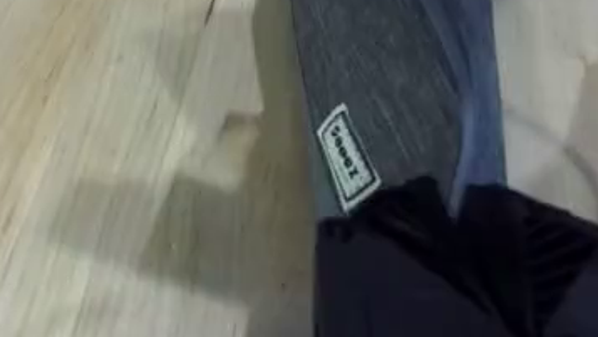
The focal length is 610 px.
<question>Does the white label near 342,155 appear deeper in the image than the spot at pixel 513,59?</question>
<answer>No.</answer>
<question>How far back from the lens is the spot at pixel 293,124? Measure in centimetres. A rough figure will do. Don't use digits.</question>
<answer>Twenty-nine centimetres.</answer>
<question>How far is the spot at pixel 116,235 from where the picture was taken? Measure in centimetres. A rough figure will do. Don't use digits.</question>
<answer>Twenty-five centimetres.</answer>
